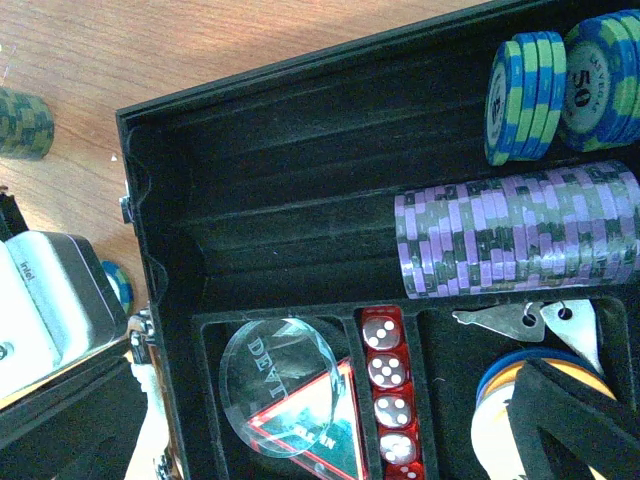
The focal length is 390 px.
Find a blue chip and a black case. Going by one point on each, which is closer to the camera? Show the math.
Blue chip: pixel (501, 114), depth ≈ 12.6 cm
Black case: pixel (267, 172), depth ≈ 18.0 cm
Depths: 12.6 < 18.0
Closer to the camera: blue chip
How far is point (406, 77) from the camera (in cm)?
15.1
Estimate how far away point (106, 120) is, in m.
0.21
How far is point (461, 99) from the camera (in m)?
0.15
